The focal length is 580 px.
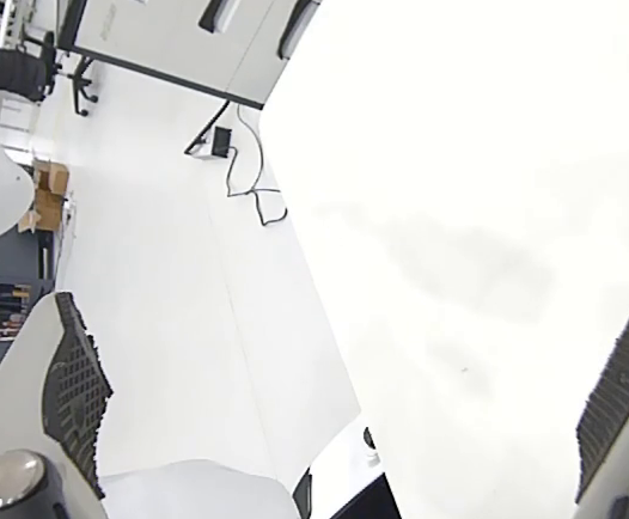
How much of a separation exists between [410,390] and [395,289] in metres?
0.093

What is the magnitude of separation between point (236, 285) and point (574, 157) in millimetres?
2005

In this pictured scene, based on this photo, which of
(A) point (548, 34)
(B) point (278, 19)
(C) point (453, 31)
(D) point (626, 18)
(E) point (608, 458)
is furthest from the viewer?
(B) point (278, 19)

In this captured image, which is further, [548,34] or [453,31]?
[453,31]

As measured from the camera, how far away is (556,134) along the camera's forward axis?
15.92 inches

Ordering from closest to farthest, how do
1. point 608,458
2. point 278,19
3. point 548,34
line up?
point 608,458 → point 548,34 → point 278,19

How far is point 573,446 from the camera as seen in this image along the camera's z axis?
1.187 ft

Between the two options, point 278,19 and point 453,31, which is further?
point 278,19

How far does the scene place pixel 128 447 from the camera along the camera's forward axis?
10.051ft

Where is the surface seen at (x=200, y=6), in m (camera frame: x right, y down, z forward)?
(-0.189, -0.410, 0.957)

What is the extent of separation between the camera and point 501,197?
44.0 centimetres

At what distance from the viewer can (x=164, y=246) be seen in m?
3.020

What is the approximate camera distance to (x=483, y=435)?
1.395 ft

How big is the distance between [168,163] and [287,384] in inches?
64.42

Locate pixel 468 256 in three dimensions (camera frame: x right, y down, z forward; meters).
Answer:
(0.123, -0.002, 0.463)

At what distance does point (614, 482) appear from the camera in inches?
2.83

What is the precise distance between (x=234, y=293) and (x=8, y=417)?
2.254 meters

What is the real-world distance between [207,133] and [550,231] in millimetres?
2473

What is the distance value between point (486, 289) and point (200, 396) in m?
2.177

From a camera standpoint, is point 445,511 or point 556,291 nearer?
point 556,291

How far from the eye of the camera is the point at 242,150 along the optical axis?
2.439m

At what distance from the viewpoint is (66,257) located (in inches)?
183.12

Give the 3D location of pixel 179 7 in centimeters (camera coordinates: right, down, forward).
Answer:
(-21.9, -40.4, 95.2)
